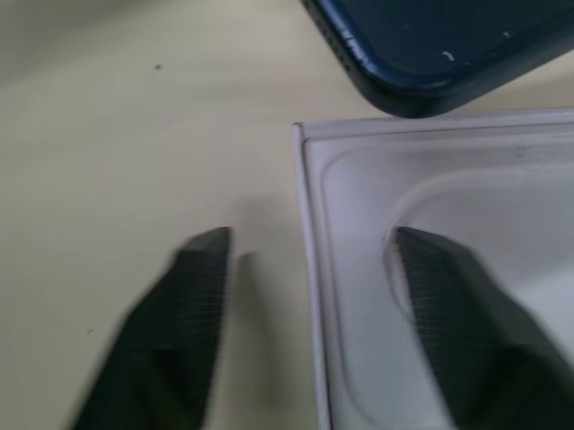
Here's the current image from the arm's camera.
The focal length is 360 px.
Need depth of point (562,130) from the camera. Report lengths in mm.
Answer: Point (562,130) sits about 123mm away.
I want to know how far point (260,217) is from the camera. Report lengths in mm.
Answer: About 115mm.
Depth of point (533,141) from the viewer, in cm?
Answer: Estimated at 12.2cm.
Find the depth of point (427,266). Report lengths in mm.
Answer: The depth is 81mm.
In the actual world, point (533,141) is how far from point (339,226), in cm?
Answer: Looks like 7.6cm.
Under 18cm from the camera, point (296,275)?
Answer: Yes
